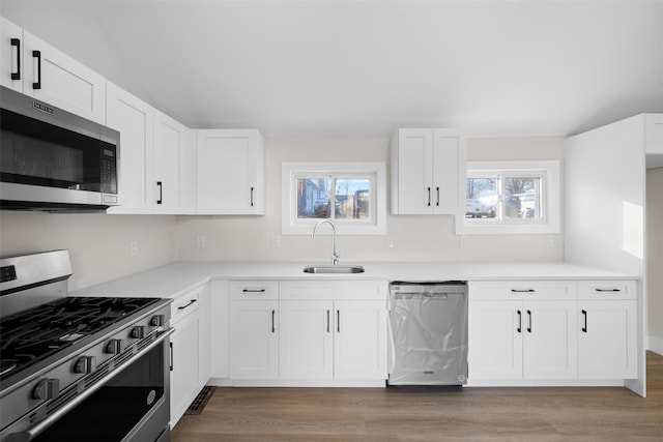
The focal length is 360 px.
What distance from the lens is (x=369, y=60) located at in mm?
2621

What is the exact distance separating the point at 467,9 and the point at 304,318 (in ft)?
7.87

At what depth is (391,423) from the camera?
2250 mm

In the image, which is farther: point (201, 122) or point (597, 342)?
point (201, 122)

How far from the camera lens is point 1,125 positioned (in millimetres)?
1217

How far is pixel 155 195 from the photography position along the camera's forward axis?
2404 mm

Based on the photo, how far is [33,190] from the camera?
4.34 feet

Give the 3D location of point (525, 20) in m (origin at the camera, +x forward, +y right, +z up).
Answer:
(2.38, 1.30, 1.34)

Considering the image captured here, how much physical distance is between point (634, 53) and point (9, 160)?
12.2ft

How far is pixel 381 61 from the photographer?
2.63 m

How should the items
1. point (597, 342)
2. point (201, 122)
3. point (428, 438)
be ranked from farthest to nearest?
1. point (201, 122)
2. point (597, 342)
3. point (428, 438)

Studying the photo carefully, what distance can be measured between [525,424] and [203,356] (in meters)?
2.18

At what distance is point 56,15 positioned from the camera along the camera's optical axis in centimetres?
195

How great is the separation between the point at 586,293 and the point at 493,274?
678 millimetres

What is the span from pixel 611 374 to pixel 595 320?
1.35 feet

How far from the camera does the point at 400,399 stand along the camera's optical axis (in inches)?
100

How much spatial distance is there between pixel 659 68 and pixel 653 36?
12.6 inches

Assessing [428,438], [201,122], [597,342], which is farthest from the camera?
[201,122]

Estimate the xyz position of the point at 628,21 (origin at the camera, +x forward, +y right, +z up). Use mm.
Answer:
(2402, 2007, 1352)

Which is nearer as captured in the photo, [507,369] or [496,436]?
[496,436]

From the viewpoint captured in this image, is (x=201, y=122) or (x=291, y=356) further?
(x=201, y=122)

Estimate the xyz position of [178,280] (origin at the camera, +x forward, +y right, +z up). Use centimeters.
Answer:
(247, -106, -41)

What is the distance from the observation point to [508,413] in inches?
92.7
